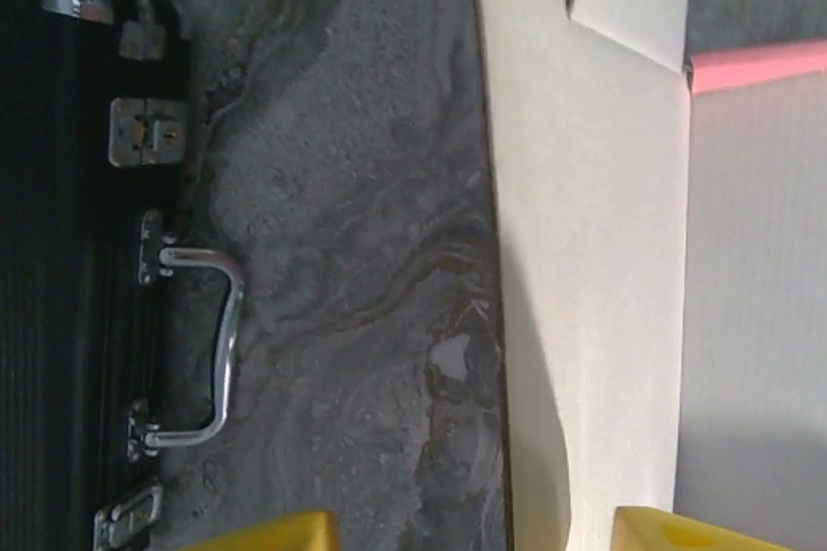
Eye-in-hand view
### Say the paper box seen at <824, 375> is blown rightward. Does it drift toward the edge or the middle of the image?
The edge.

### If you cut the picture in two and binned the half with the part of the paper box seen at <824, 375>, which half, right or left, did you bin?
Right.

